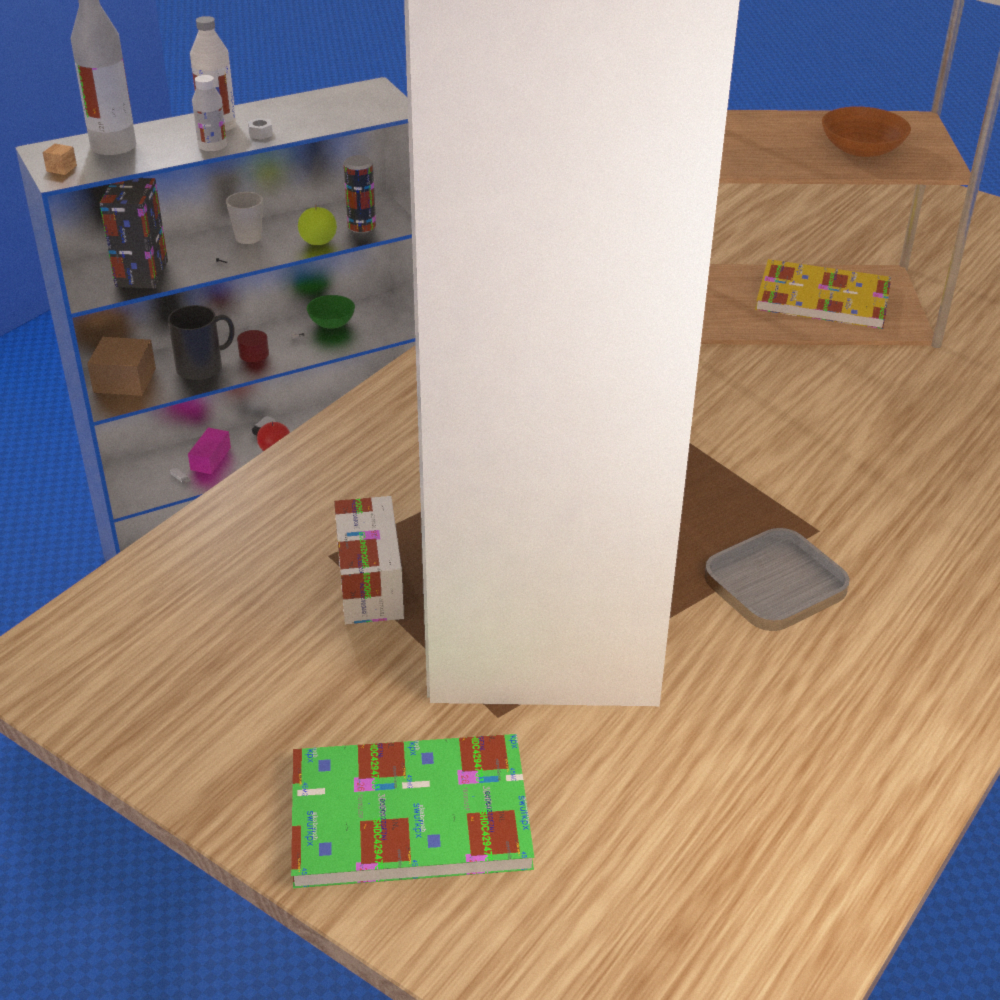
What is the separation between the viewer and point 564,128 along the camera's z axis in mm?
1076

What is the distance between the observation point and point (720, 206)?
7.562 ft

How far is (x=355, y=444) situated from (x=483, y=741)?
1.738 feet

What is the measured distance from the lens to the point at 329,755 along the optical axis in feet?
4.550

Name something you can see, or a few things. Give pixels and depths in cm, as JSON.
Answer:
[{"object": "book", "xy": [824, 293], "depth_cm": 205.5}]

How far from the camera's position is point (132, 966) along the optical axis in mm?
2251

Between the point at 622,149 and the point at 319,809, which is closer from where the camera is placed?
the point at 622,149

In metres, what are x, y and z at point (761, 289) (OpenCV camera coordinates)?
(0.372, -0.299, 2.062)

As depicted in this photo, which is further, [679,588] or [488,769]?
[679,588]

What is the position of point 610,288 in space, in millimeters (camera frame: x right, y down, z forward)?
(89, -169, 1161)

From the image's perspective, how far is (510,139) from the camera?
108.2 cm

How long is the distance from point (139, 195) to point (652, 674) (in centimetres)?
142.5

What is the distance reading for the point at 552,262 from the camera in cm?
114.7

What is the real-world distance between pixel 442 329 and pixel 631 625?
37.6 cm

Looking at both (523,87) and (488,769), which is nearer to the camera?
(523,87)

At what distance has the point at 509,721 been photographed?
4.750 ft

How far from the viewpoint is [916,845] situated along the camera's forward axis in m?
1.333

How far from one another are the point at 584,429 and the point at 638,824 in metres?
0.380
